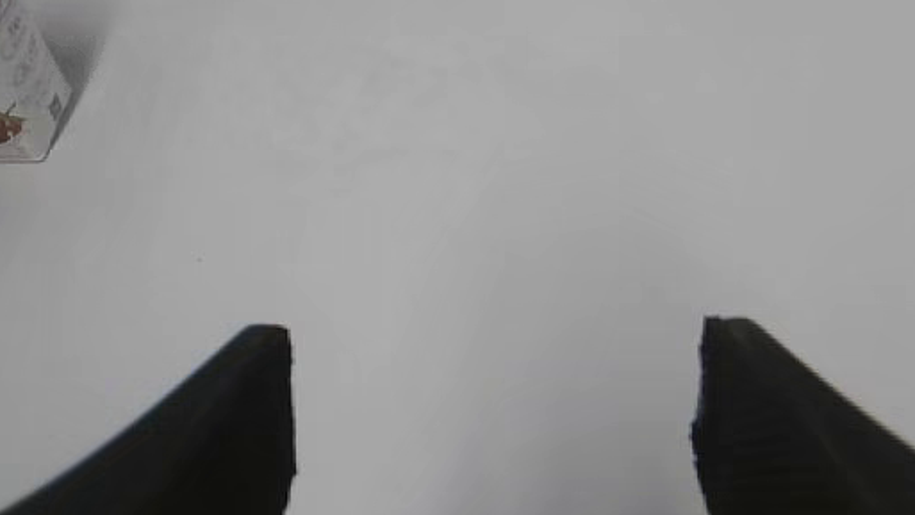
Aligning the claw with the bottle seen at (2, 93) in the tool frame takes 216 millimeters to the left and 45 millimeters down.
